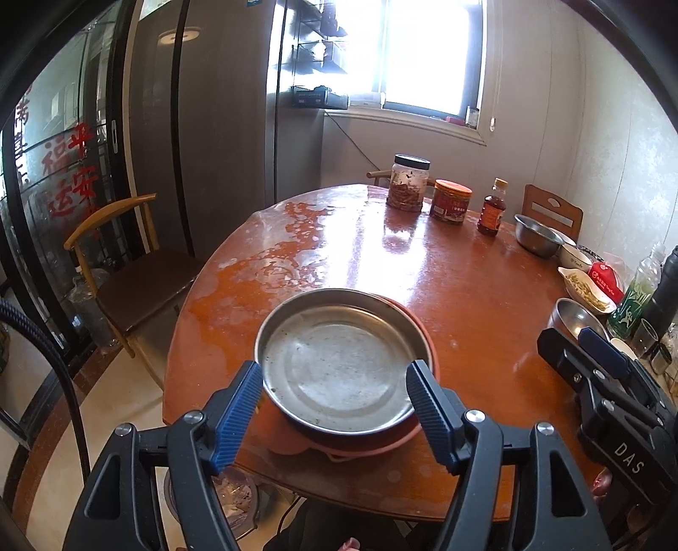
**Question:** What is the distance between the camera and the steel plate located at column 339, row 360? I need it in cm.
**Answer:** about 21.1 cm

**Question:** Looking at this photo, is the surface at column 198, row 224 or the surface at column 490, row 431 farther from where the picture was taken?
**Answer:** the surface at column 198, row 224

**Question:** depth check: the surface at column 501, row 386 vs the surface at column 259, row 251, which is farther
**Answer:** the surface at column 259, row 251

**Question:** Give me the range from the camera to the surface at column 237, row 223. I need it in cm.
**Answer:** about 100.6 cm

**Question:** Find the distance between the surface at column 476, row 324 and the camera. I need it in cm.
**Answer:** about 30.8 cm

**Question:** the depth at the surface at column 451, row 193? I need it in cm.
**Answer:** about 55.6 cm

